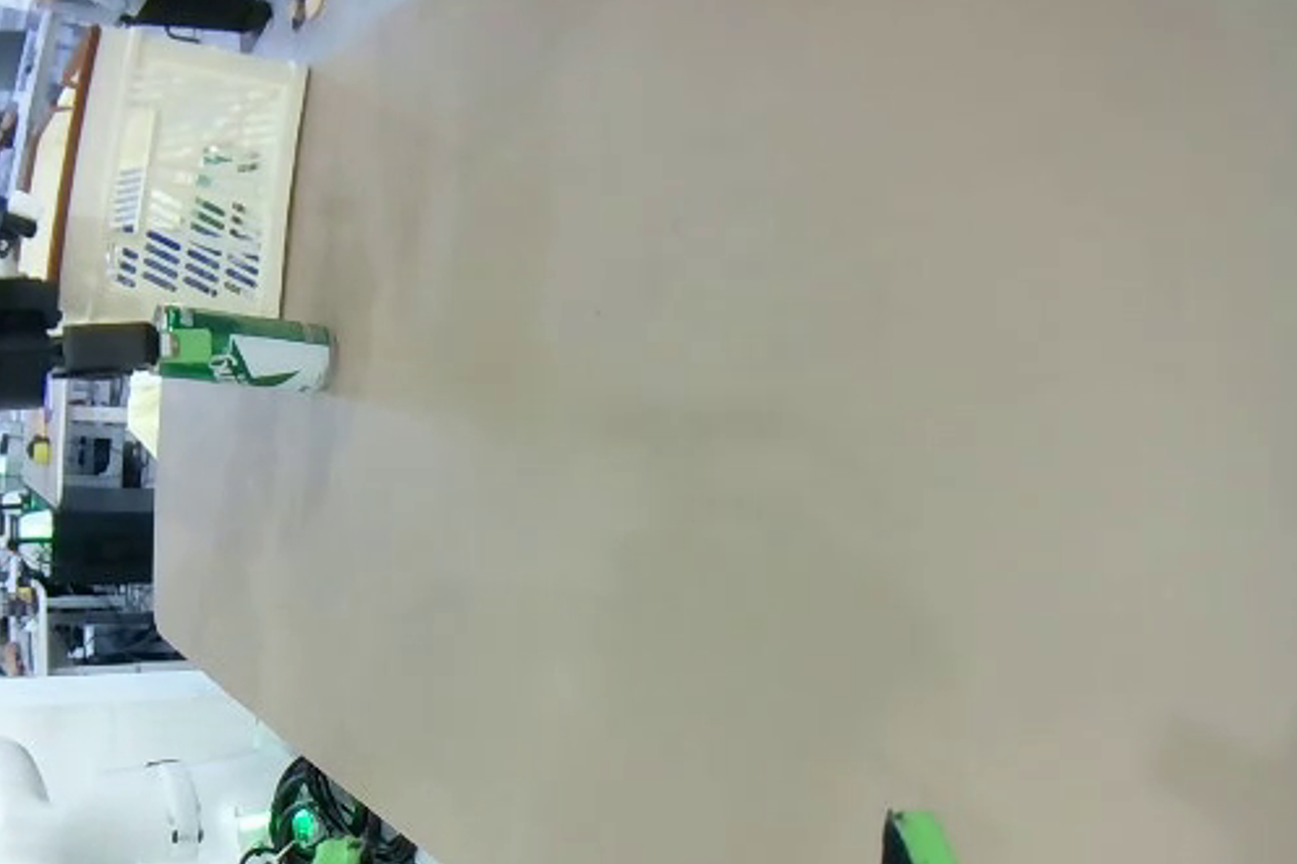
The depth at the can at pixel (x=202, y=345) is 57.0 cm.
The real-world width of the can at pixel (x=202, y=345) is close to 4.4 cm.
